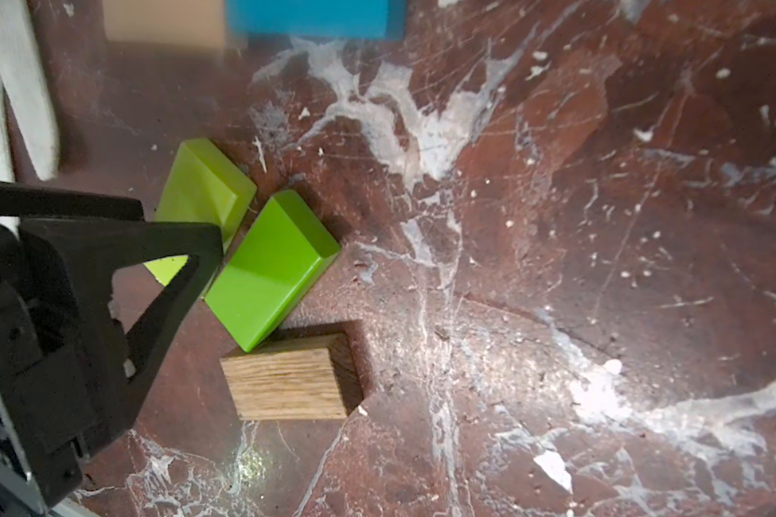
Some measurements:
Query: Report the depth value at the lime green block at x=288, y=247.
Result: The camera is 7.8 in from the lime green block at x=288, y=247.
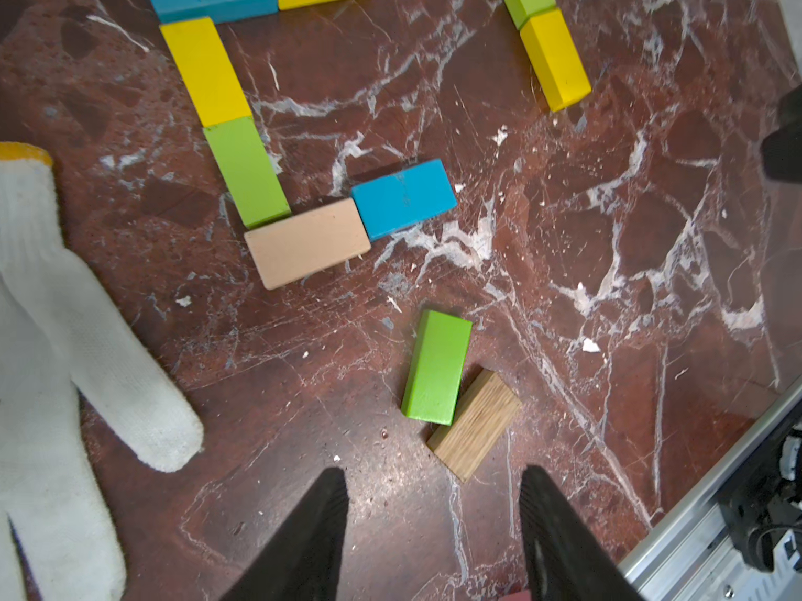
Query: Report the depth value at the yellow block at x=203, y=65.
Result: The camera is 7.1 in from the yellow block at x=203, y=65.
